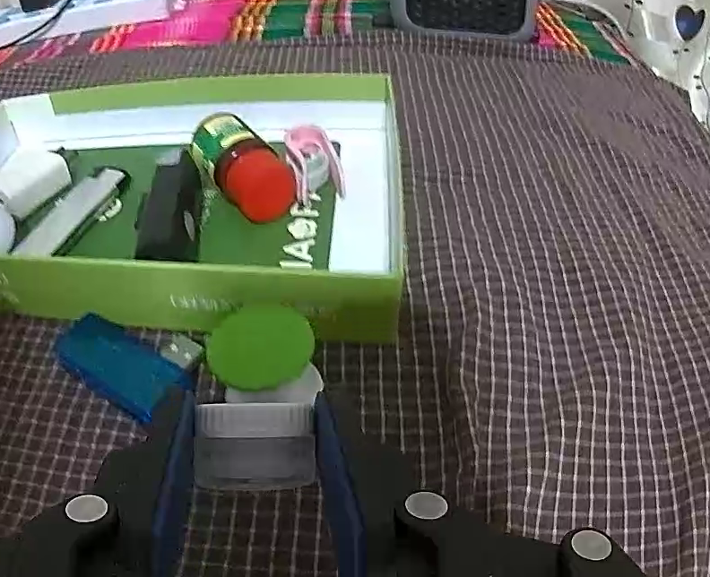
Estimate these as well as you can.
Question: Seen from the camera, which is farther off, point (647, 27) or point (517, 100)?
Answer: point (647, 27)

Question: Point (90, 111) or point (158, 194), farther from camera?
Answer: point (90, 111)

Question: Which one is more distant from the lens: point (398, 371) or point (305, 46)?
Answer: point (305, 46)

Question: depth from camera for point (296, 143)
Roughly is fine.
Answer: 26 cm

Question: Please estimate how far point (398, 371) lies from point (305, 46). Roughly is fine.
Answer: 30 cm

